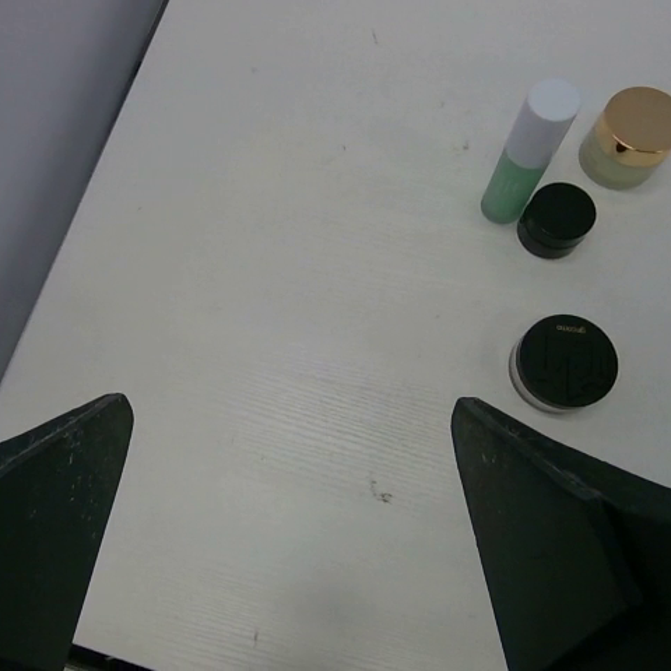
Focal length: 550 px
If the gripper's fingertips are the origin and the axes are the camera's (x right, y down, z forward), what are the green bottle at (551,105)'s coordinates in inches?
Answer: (5.4, -5.8, 5.8)
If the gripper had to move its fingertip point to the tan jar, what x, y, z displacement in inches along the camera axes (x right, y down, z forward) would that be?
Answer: (9.1, -6.6, 8.6)
